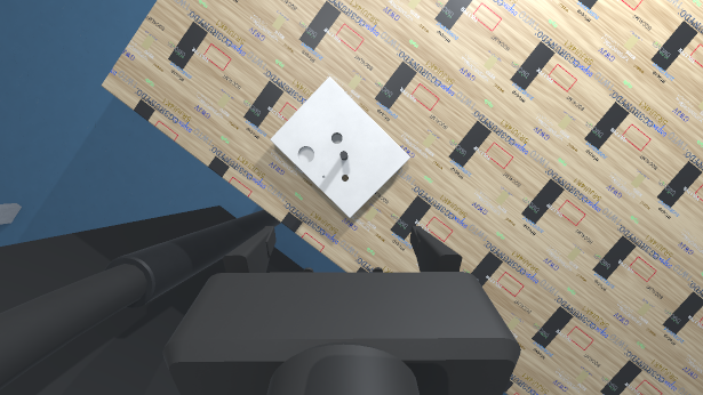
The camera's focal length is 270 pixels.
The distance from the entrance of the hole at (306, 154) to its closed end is 0.7 centimetres.
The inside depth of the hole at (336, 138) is 1.7 centimetres.
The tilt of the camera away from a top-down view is 4 deg.
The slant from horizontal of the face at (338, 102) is 0 deg.
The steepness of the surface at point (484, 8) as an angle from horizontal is 0 deg.
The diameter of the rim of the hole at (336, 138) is 1.7 centimetres.
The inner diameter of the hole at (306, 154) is 2.6 centimetres.
